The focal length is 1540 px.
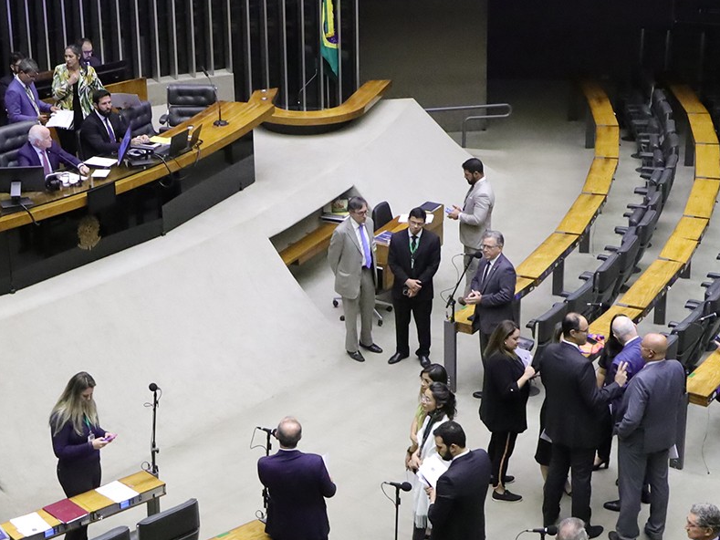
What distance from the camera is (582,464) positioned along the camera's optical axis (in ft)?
27.9

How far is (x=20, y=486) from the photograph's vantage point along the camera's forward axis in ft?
30.8

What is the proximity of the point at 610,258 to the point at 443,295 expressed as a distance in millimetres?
1502

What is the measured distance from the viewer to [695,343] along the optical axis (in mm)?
10334

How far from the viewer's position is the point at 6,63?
14.5 m

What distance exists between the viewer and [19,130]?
11.9 metres

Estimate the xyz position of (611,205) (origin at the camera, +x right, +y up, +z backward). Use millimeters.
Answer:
(2340, 595, -14323)

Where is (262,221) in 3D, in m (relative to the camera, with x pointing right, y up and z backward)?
(-0.77, 0.38, -12.10)

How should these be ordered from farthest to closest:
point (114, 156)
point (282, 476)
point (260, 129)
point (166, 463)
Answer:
1. point (260, 129)
2. point (114, 156)
3. point (166, 463)
4. point (282, 476)

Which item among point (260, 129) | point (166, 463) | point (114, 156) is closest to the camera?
point (166, 463)

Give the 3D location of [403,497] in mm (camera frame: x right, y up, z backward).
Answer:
(267, -1386, -9321)

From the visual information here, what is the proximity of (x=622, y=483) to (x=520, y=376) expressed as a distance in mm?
828

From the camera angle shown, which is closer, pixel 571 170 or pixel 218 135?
pixel 218 135

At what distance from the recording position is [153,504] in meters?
8.52

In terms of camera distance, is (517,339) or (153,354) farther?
(153,354)

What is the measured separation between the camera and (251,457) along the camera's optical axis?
388 inches

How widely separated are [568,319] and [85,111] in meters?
5.39

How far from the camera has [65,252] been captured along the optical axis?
1084cm

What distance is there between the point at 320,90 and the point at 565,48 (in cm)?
368

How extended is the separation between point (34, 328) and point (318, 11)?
22.9 feet

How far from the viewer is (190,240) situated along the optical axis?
1152cm

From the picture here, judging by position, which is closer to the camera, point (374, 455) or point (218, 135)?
point (374, 455)

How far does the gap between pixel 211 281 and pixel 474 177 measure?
213cm
